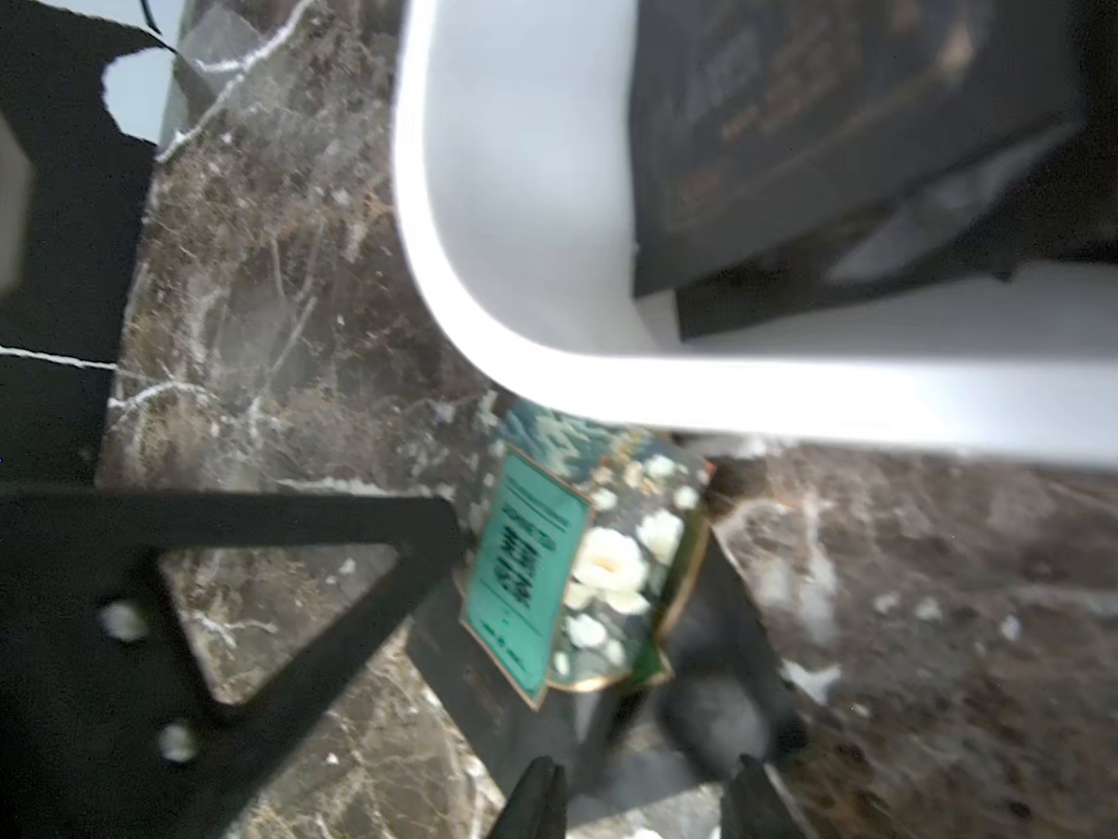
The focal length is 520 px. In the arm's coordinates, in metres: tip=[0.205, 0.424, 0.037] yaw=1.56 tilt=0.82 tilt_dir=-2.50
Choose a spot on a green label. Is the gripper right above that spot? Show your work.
Green label: at (542, 513)
Going straight down, the gripper lands at: (692, 741)
Gap right in the picture ≈ -0.029 m
Gap up in the picture ≈ 0.046 m
Picture right, in the arm's axes = (cos(yaw), sin(yaw)) = (cos(1.56), sin(1.56)) = (0.011, 1.000)
Picture up, in the arm's axes = (-sin(yaw), cos(yaw)) = (-1.000, 0.011)
Move = gap right · picture right + gap up · picture up = -0.029 · (0.011, 1.000) + 0.046 · (-1.000, 0.011) = (-0.046, -0.028) m
New position = tip + move = (0.205, 0.424) + (-0.046, -0.028) = (0.159, 0.396) m
Distance to move = √((-0.046)² + (-0.028)²) = 0.054 m
Lined up (within 0.02 m)? 0.054 ≥ 0.02, so no
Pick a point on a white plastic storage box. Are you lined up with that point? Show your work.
White plastic storage box: at (521, 99)
Going straight down, the gripper lands at: (692, 741)
Gap right in the picture ≈ -0.004 m
Gap up in the picture ≈ 0.108 m
Picture right, in the arm's axes = (cos(yaw), sin(yaw)) = (cos(1.56), sin(1.56)) = (0.011, 1.000)
Picture up, in the arm's axes = (-sin(yaw), cos(yaw)) = (-1.000, 0.011)
Move = gap right · picture right + gap up · picture up = -0.004 · (0.011, 1.000) + 0.108 · (-1.000, 0.011) = (-0.108, -0.003) m
New position = tip + move = (0.205, 0.424) + (-0.108, -0.003) = (0.097, 0.421) m
Distance to move = √((-0.108)² + (-0.003)²) = 0.108 m
Lined up (within 0.02 m)? 0.108 ≥ 0.02, so no
